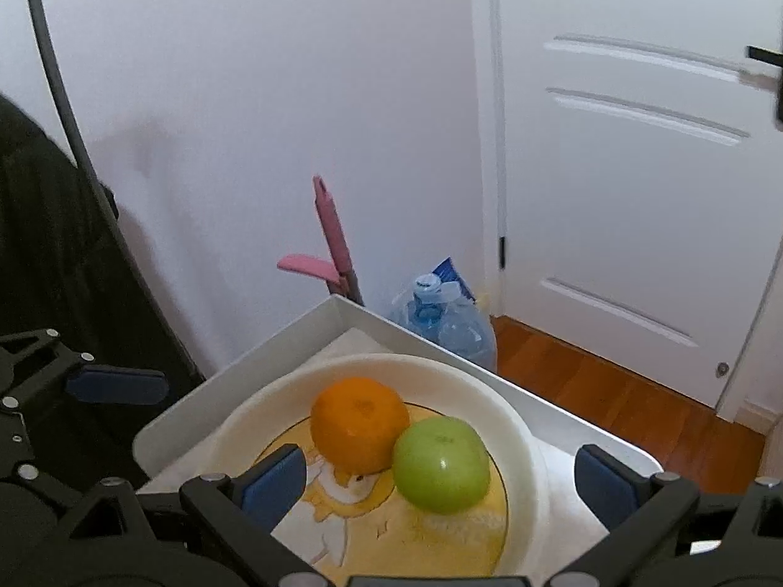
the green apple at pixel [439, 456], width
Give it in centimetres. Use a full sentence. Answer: The green apple at pixel [439, 456] is roughly 5.0 centimetres across.
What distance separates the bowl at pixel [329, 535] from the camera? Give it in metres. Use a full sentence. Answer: Seen from the camera, the bowl at pixel [329, 535] lies at a depth of 0.243 metres.
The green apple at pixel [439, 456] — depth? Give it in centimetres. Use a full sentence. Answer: The green apple at pixel [439, 456] lies at roughly 22.6 centimetres from the camera.
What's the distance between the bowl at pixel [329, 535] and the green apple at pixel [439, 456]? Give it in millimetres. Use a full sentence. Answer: As the crow flies, the bowl at pixel [329, 535] to the green apple at pixel [439, 456] is 84 millimetres.
